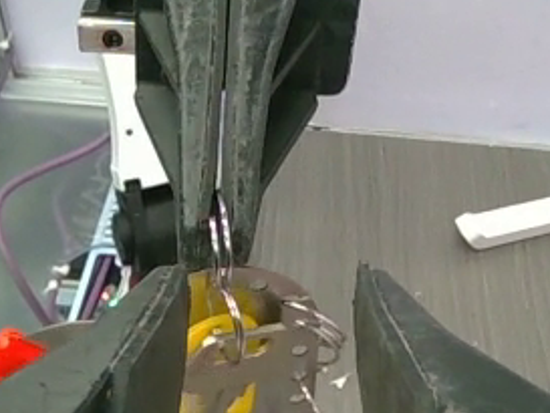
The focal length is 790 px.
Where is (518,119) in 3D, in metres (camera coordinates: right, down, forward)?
(0.286, -0.102, 0.924)

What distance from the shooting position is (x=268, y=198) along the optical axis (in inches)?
31.72

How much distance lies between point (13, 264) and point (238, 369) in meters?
0.598

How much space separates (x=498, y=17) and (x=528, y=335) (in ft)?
1.129

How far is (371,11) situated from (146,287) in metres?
0.760

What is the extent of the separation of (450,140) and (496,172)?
7.1 centimetres

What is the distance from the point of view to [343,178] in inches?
32.73

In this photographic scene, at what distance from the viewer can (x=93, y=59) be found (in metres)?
0.901

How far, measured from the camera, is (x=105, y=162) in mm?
830

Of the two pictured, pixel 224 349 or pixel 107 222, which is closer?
pixel 224 349

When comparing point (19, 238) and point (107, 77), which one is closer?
point (107, 77)

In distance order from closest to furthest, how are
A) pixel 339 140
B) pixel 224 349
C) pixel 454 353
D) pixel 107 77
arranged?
pixel 454 353, pixel 224 349, pixel 107 77, pixel 339 140

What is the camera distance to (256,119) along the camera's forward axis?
0.166 metres

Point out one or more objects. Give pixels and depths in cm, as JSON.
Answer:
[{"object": "yellow tag", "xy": [236, 409], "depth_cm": 16.9}]

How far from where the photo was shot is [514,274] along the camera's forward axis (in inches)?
29.37

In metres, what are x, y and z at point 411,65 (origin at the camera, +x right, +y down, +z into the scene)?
(0.154, -0.159, 0.885)

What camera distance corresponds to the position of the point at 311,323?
170 mm

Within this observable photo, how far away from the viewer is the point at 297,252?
75.5 centimetres
